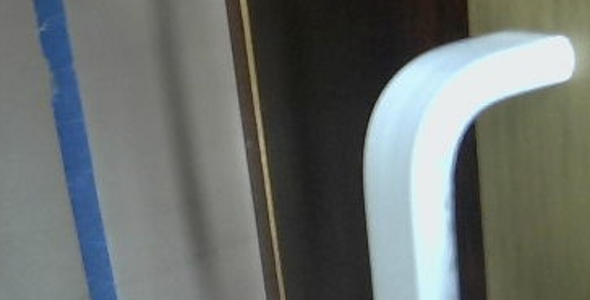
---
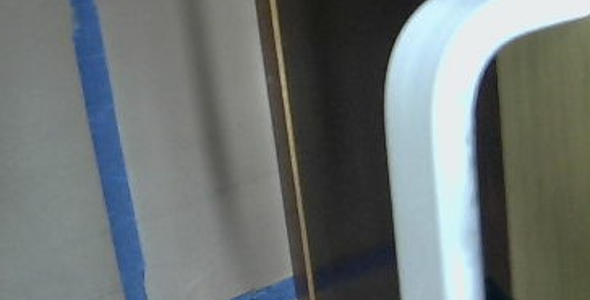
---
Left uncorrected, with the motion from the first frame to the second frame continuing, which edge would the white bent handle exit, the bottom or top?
top

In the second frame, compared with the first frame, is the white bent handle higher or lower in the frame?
higher

